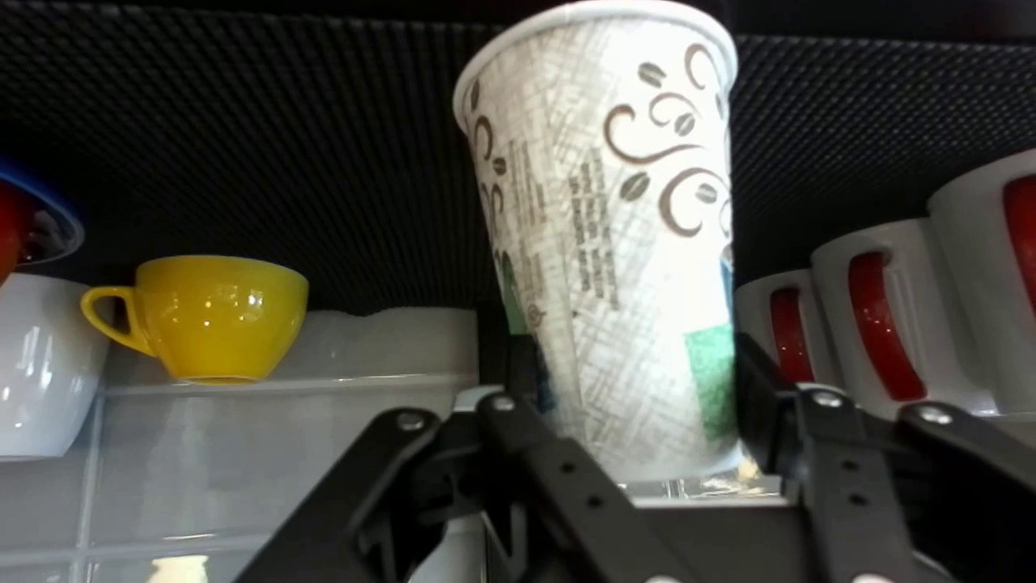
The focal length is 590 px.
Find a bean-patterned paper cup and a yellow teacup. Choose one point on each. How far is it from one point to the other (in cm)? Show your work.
Bean-patterned paper cup: pixel (607, 219), depth ≈ 13.3 cm
Yellow teacup: pixel (223, 316), depth ≈ 32.1 cm
Gap in the image plane ≈ 18.2 cm
Depth gap = 32.1 - 13.3 = 18.8 cm
Straight-line distance = √(gap in the image plane² + depth gap²) = √(18.2² + 18.8²) = 26.2 cm
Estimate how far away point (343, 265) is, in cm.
33.3
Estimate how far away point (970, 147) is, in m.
0.236
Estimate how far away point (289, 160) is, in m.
0.224
